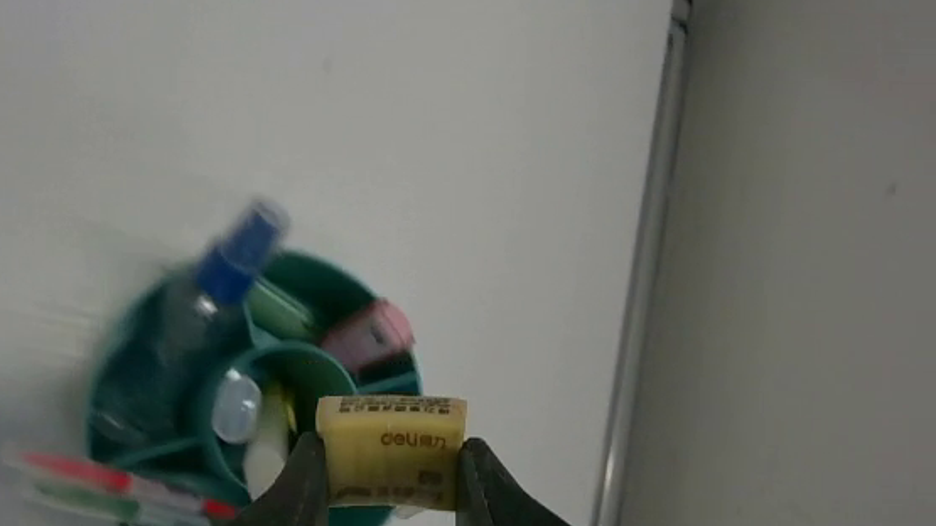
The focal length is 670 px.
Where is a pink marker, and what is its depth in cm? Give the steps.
Pixel: (375, 332)
Endpoints: (354, 316), (380, 359)
Size in the image = √((380 - 354)² + (359 - 316)²) = 50 px
Actual size ≈ 2.3 cm
Depth = focal length · actual size / size in the image = 670 · 2.3 / 50 = 30.8 cm
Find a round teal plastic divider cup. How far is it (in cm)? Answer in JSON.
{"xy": [334, 294], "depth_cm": 33.1}
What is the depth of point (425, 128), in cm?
43.8
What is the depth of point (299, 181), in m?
0.396
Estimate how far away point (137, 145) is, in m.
0.353
